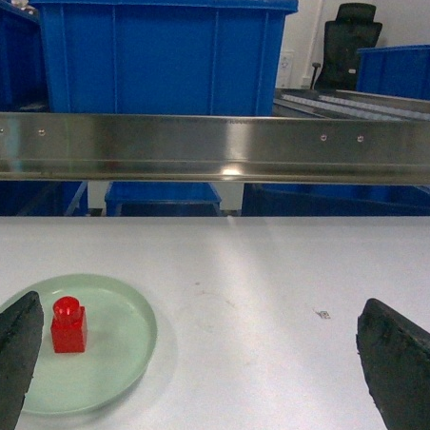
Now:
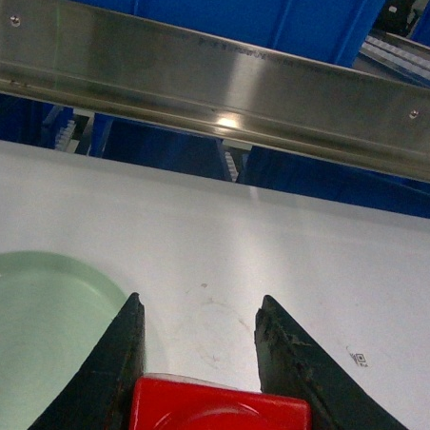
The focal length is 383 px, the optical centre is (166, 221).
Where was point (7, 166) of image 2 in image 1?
[44, 231]
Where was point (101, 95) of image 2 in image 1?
[103, 168]
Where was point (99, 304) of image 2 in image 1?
[122, 302]
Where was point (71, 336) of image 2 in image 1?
[105, 323]
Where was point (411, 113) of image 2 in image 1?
[321, 137]
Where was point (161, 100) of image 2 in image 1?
[144, 163]
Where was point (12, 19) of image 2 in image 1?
[40, 132]
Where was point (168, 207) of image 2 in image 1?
[166, 240]
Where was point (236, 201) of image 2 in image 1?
[218, 228]
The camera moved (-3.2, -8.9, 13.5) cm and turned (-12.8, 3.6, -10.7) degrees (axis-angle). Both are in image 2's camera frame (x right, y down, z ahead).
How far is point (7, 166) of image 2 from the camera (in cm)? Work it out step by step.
In image 1: (44, 231)
Lens distortion: small
Corrected for the turn = (44, 231) rotated by (12.8, -3.6, 10.7) degrees = (22, 118)
Disparity in y = 118 - 166 = -48 px
Pixels from centre = 118 - 221 = -103 px
Depth = (focal length * move down - pixels from centre * move ahead) / disparity = (383 * (-8.9) - (-103) * 13.5) / (-48) = (-3408.7 - (-1390.5)) / (-48) = -2018.2 / (-48) = 42.0 cm
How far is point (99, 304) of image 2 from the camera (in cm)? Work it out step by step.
In image 1: (122, 302)
Lens distortion: small
Corrected for the turn = (122, 302) rotated by (12.8, -3.6, 10.7) degrees = (92, 204)
Disparity in y = 204 - 304 = -100 px
Pixels from centre = 204 - 221 = -17 px
Depth = (focal length * move down - pixels from centre * move ahead) / disparity = (383 * (-8.9) - (-17) * 13.5) / (-100) = (-3408.7 - (-229.5)) / (-100) = -3179.2 / (-100) = 31.8 cm
